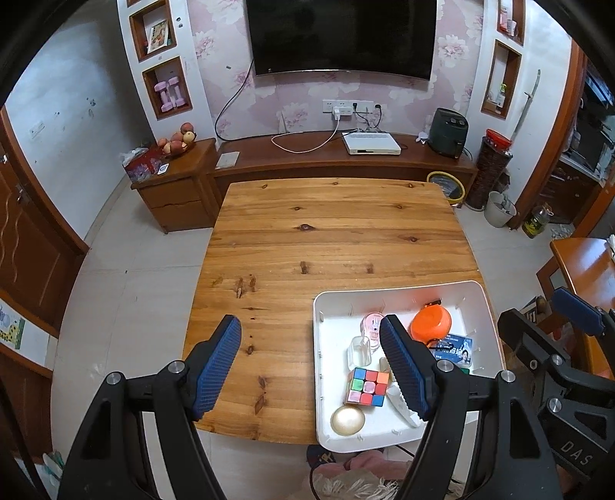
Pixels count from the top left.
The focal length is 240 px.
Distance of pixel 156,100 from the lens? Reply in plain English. That's 102.3 cm.
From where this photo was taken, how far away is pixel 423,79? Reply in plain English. Depth: 102.9 cm.
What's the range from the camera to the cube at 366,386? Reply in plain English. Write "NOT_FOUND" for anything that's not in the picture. About 29.8 cm.
